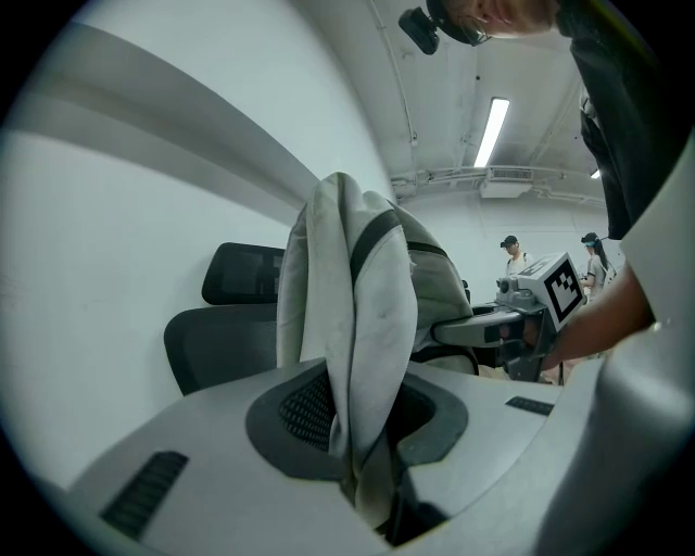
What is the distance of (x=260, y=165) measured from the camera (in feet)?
1.466

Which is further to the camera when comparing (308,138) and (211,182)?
(308,138)

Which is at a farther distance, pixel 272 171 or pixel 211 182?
pixel 272 171

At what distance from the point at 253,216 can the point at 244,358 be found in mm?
428

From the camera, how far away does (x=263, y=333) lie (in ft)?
1.338

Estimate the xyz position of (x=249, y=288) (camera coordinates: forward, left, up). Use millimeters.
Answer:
(404, 270, -31)

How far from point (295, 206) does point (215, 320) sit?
1.793 ft

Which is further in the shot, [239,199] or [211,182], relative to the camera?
[239,199]

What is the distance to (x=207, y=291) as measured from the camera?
30.3cm

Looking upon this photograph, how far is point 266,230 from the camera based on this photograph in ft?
1.728

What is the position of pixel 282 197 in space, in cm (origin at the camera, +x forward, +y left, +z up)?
(59.4, 26.5, 32.2)

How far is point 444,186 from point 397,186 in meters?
1.023

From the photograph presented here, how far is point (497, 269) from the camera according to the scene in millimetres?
2552

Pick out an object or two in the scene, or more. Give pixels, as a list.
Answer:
- bag [358, 359]

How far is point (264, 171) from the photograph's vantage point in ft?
1.571

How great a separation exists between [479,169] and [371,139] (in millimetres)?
2141

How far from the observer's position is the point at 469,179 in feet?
7.945

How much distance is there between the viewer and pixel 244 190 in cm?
43.6
